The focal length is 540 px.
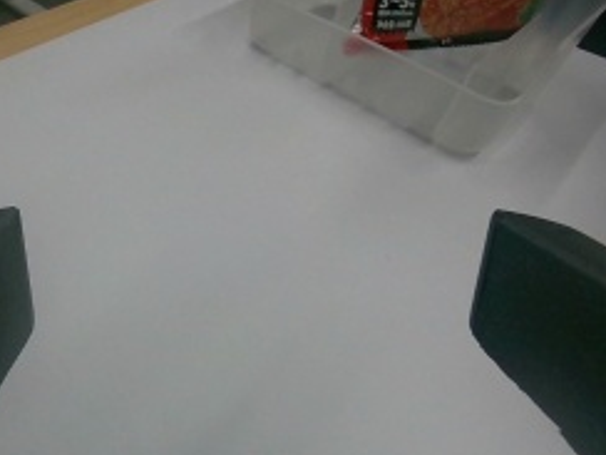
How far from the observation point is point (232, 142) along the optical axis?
37.3 centimetres

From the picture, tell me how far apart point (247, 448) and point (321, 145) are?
22.6 cm

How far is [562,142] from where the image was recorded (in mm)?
452

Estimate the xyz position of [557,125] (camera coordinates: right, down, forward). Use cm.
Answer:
(19.9, -8.0, 46.8)

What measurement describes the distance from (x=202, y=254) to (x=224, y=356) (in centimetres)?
6.6

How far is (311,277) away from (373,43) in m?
0.185

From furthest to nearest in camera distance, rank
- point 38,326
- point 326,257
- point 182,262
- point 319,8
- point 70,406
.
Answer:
point 319,8 > point 326,257 > point 182,262 > point 38,326 > point 70,406

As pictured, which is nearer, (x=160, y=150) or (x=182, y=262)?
(x=182, y=262)

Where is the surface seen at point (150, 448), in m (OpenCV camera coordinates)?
(-0.065, 0.095, 0.220)

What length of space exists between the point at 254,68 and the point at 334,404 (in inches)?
11.46

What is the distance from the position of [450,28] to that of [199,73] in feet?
0.638

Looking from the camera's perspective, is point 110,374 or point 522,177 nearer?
point 110,374

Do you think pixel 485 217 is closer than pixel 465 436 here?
No

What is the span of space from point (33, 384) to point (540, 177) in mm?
359

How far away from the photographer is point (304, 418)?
0.807 ft

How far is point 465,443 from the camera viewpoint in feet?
0.843

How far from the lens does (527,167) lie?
16.50 inches

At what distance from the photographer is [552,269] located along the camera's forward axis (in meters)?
0.087

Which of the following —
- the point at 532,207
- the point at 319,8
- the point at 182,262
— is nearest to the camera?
the point at 182,262

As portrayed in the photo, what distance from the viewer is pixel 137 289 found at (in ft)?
0.898

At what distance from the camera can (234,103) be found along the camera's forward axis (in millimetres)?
406

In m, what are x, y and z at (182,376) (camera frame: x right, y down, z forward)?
(-0.057, 0.070, 0.246)

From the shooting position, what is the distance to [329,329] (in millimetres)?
284
